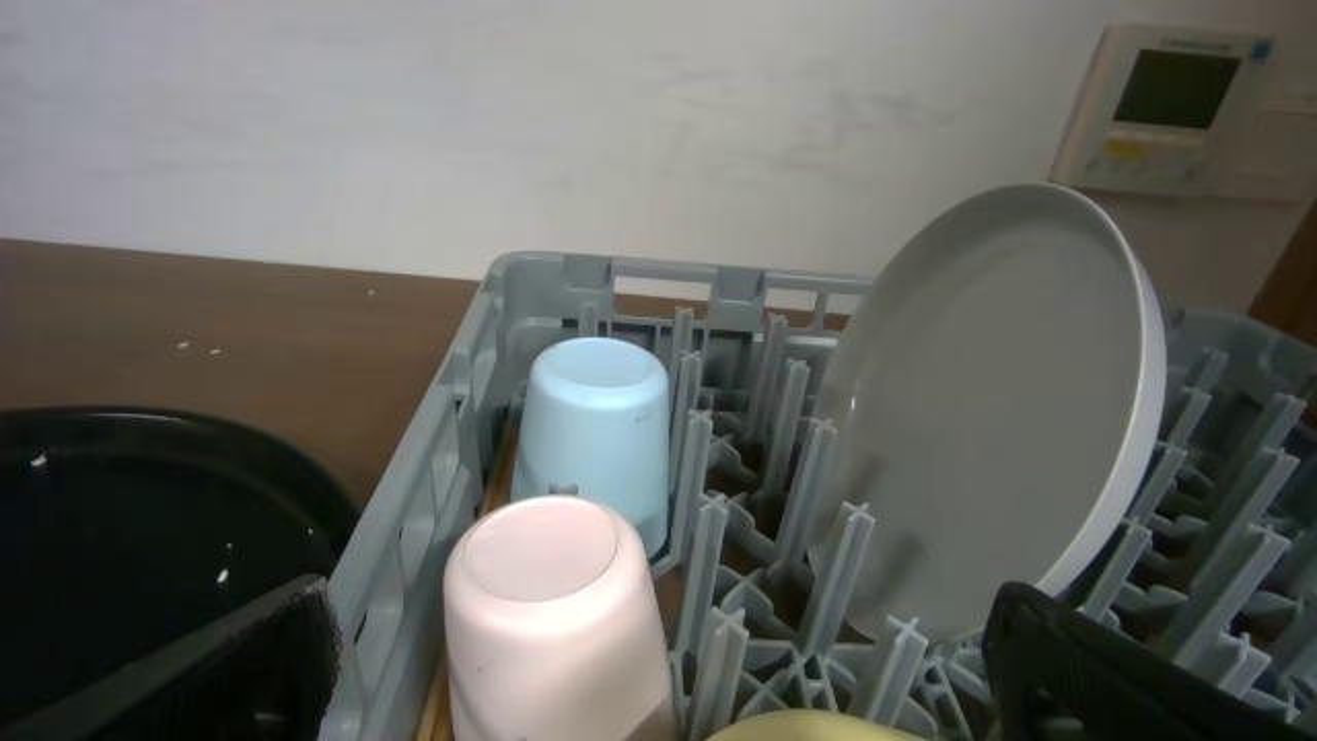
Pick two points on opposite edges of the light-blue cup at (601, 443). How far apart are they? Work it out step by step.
Physical size ~ 6.2 cm
Edges: (518, 435), (668, 451)
Size in the image = sqrt((668 - 518)**2 + (451 - 435)**2) = 151 px
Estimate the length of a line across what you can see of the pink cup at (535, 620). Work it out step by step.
Physical size ~ 5.9 cm
Edges: (445, 625), (658, 614)
Size in the image = sqrt((658 - 445)**2 + (625 - 614)**2) = 213 px
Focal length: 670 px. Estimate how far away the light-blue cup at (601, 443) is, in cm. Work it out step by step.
Depth = focal length * physical size / size in the image = 670 * 6.2 / 151 = 27.5 cm
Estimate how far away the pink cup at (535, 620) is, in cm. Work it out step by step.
Depth = focal length * physical size / size in the image = 670 * 5.9 / 213 = 18.6 cm
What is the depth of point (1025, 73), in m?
0.51
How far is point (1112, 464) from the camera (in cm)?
18.2
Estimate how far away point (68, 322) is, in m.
0.48
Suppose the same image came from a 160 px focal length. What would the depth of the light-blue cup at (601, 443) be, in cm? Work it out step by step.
Depth = focal length * physical size / size in the image = 160 * 6.2 / 151 = 6.6 cm
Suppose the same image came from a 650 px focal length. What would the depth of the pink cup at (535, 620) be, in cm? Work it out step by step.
Depth = focal length * physical size / size in the image = 650 * 5.9 / 213 = 18.0 cm
